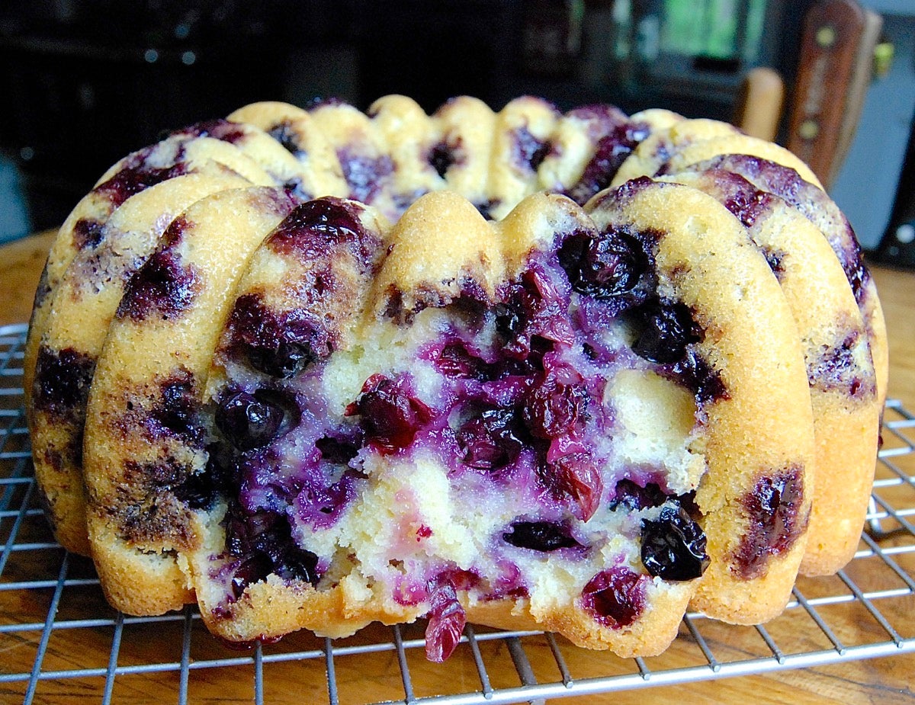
Query: Depth estimate for the blueberry bundt cake @ (459, 371), please.
Result: Around 31.6 centimetres.
Query: Depth estimate for the point at (711, 591), please.
Result: Around 33.1 centimetres.
Query: Depth estimate for the point at (429, 601), please.
Result: Around 32.4 centimetres.
Query: Depth estimate for the point at (162, 562), please.
Result: Around 33.1 centimetres.
Query: Depth estimate for the point at (157, 544), please.
Result: Around 32.9 centimetres.
Query: need distance the blueberry bundt cake @ (459, 371) to the point at (711, 591)
Result: Around 8.6 centimetres.
Query: Could you work out the distance between the point at (157, 544) and the point at (162, 562)?
Result: Around 0.5 centimetres.
